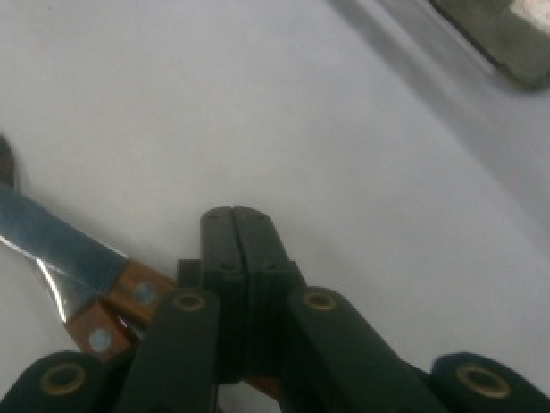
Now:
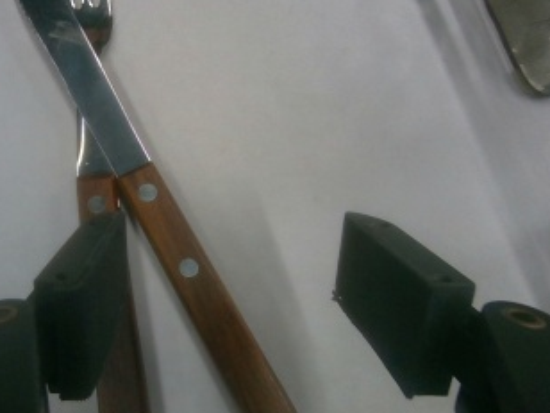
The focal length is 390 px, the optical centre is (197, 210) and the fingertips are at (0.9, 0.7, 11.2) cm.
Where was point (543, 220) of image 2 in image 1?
out of view
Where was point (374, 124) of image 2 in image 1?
[349, 185]
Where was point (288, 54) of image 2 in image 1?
[223, 132]
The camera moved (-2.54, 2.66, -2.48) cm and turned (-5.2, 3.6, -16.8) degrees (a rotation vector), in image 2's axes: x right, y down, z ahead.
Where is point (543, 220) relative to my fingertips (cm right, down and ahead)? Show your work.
Match in image 1: out of view, so can't triangulate
Depth ~ 14.3 cm
Right of the camera = (x - centre x) * depth / focal length = (543 - 197) * 14.3 / 390 = 12.7 cm
Down from the camera = (y - centre y) * depth / focal length = (220 - 210) * 14.3 / 390 = 0.4 cm
From the fingertips = (right, down, depth) - fingertips = (12.7, 0.4, 14.3) - (0.9, 0.7, 11.2) = (11.8, -0.3, 3.1) cm
Between the fingers? no
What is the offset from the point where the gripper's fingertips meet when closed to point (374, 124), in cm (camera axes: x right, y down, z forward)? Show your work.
Match in image 1: (349, 185)
Lens distortion: small
With the camera's turn undone = (349, 185) rotated by (5.2, -3.6, 16.8) degrees = (328, 192)
Parallax in y = 192 - 124 = 68 px
Pixels from centre = 192 - 210 = -18 px
Depth = (focal length * move down - pixels from centre * move ahead) / parallax = (390 * 2.66 - (-18) * (-2.48)) / 68 = (1037.4 - 44.64) / 68 = 992.76 / 68 = 14.6 cm
Right of the camera = (x - centre x) * depth / focal length = (374 - 197) * 14.6 / 390 = 6.6 cm
Down from the camera = (y - centre y) * depth / focal length = (124 - 210) * 14.6 / 390 = -3.2 cm
From the fingertips = (right, down, depth) - fingertips = (6.6, -3.2, 14.6) - (0.9, 0.7, 11.2) = (5.7, -3.9, 3.4) cm
Between the fingers? no
